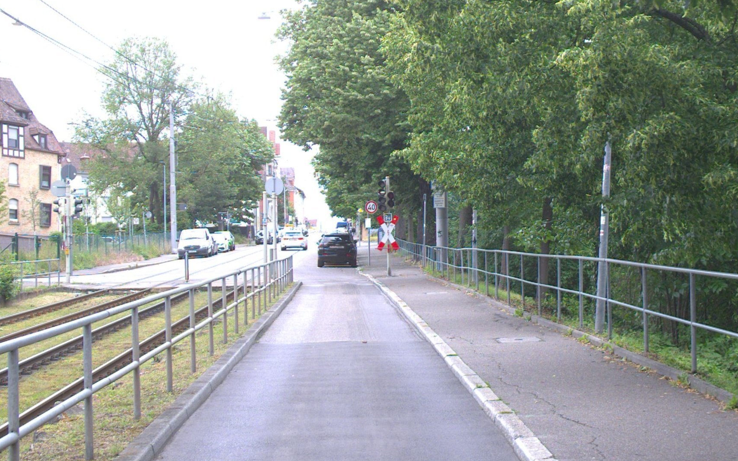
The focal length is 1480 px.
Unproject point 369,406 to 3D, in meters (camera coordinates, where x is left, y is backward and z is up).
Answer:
(-0.01, -12.60, -1.49)

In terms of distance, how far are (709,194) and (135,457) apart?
548cm

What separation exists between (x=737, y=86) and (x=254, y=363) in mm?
6874

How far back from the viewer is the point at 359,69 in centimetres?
4212

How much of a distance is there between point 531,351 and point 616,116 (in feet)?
17.1

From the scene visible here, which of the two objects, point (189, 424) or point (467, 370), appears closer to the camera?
point (189, 424)

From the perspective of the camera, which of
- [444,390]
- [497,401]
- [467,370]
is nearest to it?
[497,401]

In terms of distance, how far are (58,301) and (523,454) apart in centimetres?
3583

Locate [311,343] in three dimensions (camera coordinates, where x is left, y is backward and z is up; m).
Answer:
(0.79, -20.35, -1.55)

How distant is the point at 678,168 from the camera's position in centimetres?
1212

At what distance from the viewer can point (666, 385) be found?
42.5 ft

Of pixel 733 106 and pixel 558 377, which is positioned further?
pixel 558 377

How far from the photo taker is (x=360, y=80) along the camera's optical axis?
4319 cm

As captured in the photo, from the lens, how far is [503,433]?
1084 cm

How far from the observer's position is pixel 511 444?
10.4 meters

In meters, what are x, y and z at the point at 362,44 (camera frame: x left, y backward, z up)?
(0.19, -42.44, 5.30)

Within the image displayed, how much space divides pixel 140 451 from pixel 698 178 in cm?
541

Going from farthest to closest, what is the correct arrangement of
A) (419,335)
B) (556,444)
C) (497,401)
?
(419,335) > (497,401) > (556,444)

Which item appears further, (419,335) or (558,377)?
(419,335)

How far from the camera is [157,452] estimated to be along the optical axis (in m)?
9.39

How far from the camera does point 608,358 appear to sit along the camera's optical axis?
51.5ft

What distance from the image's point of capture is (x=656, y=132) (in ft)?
42.2

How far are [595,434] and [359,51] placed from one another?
33.3 m
